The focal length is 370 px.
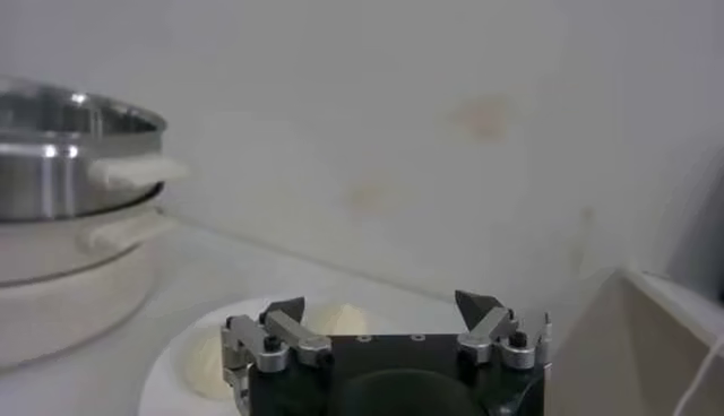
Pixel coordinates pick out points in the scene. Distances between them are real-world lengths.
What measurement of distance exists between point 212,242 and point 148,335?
0.678 feet

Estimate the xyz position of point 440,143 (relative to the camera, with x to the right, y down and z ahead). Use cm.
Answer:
(11.9, -11.3, 58.7)

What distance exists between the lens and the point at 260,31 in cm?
60.7

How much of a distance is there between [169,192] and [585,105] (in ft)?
2.27

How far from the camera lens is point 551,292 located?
0.62 metres

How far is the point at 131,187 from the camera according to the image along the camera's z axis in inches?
13.68

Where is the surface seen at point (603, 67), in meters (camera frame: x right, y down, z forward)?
(0.328, -0.203, 0.508)

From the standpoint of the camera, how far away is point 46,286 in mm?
318

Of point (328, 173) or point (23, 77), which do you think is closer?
point (328, 173)

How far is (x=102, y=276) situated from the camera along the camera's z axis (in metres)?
0.35

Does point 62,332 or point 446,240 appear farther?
point 446,240

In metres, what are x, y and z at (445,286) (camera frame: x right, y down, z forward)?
(0.141, 0.126, 0.655)

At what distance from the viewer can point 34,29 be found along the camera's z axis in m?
0.70

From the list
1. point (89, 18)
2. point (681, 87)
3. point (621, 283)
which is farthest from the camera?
point (89, 18)

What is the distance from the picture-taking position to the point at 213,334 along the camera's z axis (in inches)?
15.32

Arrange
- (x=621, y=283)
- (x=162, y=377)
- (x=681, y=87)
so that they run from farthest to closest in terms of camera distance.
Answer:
(x=621, y=283), (x=681, y=87), (x=162, y=377)

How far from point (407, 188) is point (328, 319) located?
0.26m

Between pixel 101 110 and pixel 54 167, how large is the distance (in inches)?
8.10

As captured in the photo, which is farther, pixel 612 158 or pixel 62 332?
pixel 612 158

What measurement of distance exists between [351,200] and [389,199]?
0.07m

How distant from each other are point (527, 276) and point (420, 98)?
340 mm

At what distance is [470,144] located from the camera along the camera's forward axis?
22.71 inches

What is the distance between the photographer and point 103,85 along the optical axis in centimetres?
70.6
